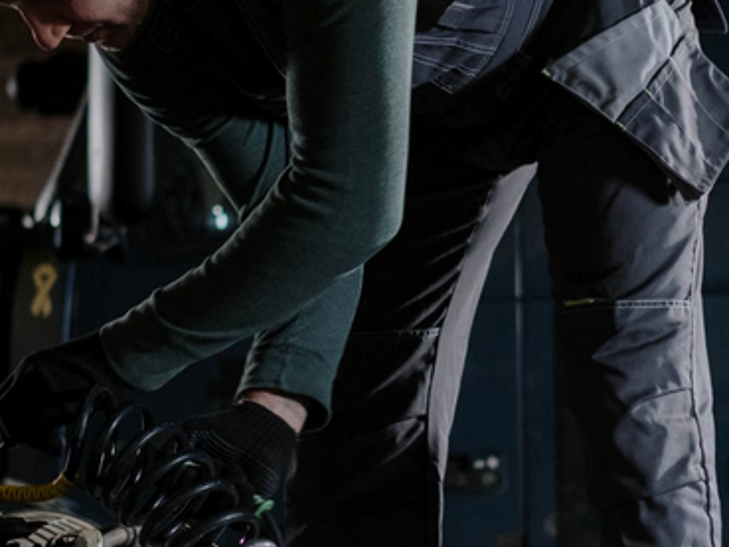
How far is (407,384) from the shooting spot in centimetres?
254

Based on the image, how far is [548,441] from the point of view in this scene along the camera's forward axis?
3.74 meters

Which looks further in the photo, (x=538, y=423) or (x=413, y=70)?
(x=538, y=423)

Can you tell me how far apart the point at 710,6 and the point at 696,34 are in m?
0.19

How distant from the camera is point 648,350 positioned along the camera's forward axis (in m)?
2.24

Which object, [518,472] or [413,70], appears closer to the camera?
[413,70]

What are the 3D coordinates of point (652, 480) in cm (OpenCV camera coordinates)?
(40, 29, 220)

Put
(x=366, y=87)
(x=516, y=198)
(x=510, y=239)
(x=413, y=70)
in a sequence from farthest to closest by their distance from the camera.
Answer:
(x=510, y=239) → (x=516, y=198) → (x=413, y=70) → (x=366, y=87)

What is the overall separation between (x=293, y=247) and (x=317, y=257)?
0.03 meters

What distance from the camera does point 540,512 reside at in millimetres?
3728

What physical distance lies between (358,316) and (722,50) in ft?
5.01

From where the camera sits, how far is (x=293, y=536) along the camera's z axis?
2599 mm

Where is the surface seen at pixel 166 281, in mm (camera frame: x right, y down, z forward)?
(-487, 20, 3881)

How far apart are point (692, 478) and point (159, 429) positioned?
79cm

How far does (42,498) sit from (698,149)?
1.04 meters

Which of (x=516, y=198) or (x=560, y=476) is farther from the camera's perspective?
(x=560, y=476)

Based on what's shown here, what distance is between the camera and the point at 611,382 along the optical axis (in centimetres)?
223

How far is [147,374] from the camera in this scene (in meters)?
2.05

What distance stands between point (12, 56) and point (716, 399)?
746 cm

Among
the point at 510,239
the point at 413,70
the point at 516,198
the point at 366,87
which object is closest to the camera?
the point at 366,87

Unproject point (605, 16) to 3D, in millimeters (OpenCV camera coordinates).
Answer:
(338, -360, 2237)

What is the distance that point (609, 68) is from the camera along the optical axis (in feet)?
7.21

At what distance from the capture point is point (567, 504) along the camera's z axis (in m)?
3.73
